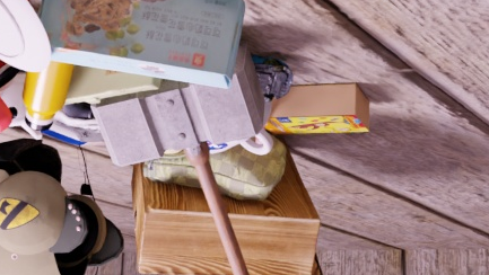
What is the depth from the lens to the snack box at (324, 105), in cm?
128.9
